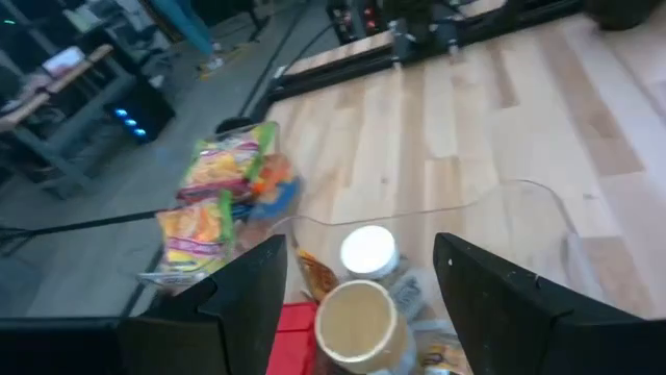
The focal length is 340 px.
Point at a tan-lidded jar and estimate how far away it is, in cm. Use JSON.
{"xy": [358, 325], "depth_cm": 23.1}
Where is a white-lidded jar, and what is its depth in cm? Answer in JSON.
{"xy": [368, 251], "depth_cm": 27.3}
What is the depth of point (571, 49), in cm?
51.7
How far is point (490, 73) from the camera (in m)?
0.558
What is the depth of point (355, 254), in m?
0.275
